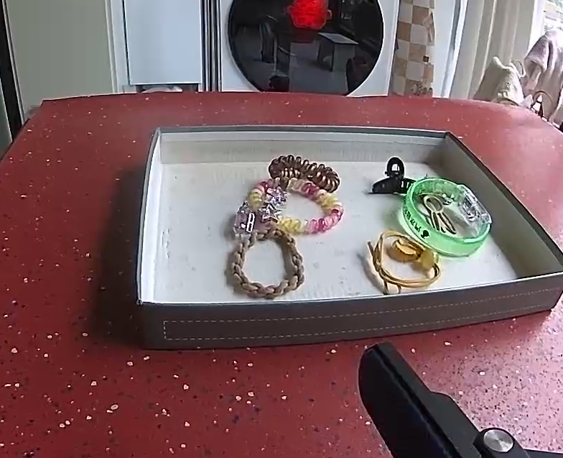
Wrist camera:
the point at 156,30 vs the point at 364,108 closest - The point at 364,108.
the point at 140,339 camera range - 23.2 centimeters.
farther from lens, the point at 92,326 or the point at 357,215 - The point at 357,215.
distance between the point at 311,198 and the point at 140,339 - 18.2 centimeters.
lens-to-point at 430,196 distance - 36.4 centimeters.
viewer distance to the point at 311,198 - 35.7 centimeters.
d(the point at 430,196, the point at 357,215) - 7.3 centimeters.
